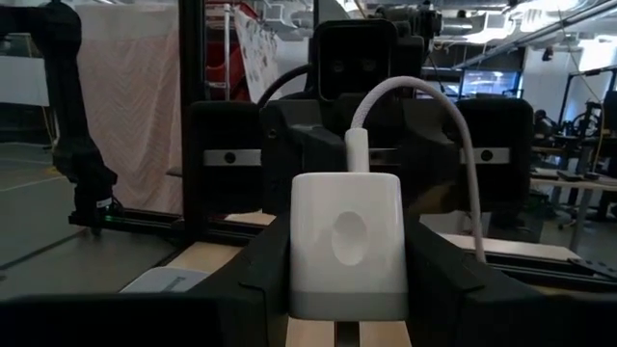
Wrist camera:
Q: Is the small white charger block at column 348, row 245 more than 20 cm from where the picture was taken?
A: No
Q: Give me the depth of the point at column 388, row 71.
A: About 18.9 cm
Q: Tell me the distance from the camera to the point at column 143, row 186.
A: About 220.1 cm
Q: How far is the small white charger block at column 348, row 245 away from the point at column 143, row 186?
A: About 244.2 cm
